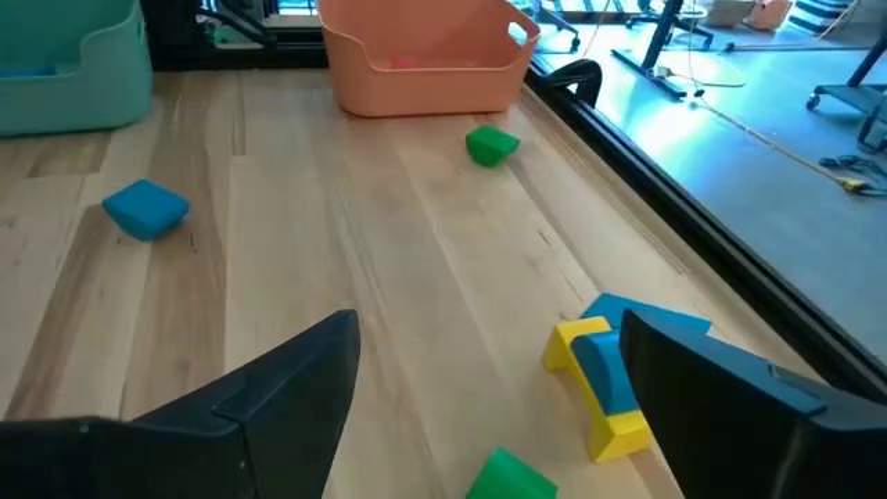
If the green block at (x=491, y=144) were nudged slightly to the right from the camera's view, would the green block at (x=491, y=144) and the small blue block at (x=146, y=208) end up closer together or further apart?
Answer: further apart
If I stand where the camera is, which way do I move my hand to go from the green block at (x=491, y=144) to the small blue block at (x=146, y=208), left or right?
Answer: left
